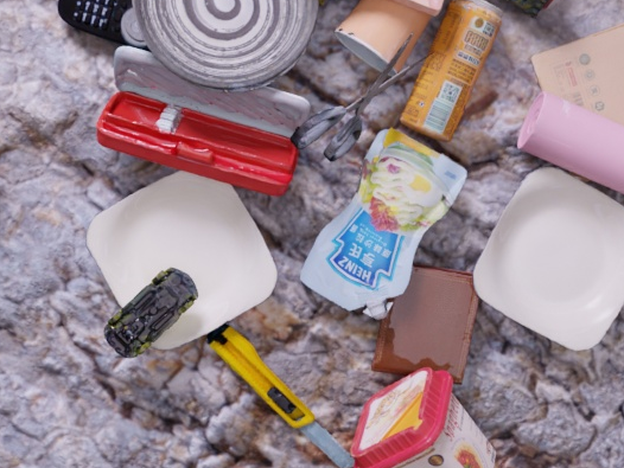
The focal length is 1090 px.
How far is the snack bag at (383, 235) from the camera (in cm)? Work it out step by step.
Edge pixels: (428, 147), (338, 306)
True size: about 19.0 cm
Apparent size = sqrt((428 - 338)^2 + (306 - 147)^2) = 183 px
Distance = focal length * true size / apparent size = 1090 * 19.0 / 183 = 113.2 cm
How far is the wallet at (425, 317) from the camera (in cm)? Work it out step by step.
Edge pixels: (424, 266), (403, 375)
True size: about 11.8 cm
Apparent size = sqrt((424 - 403)^2 + (375 - 266)^2) = 111 px
Distance = focal length * true size / apparent size = 1090 * 11.8 / 111 = 115.9 cm
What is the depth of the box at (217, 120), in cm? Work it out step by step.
Edge pixels: (107, 101), (298, 156)
True size: about 19.8 cm
Apparent size = sqrt((298 - 107)^2 + (156 - 101)^2) = 199 px
Distance = focal length * true size / apparent size = 1090 * 19.8 / 199 = 108.5 cm
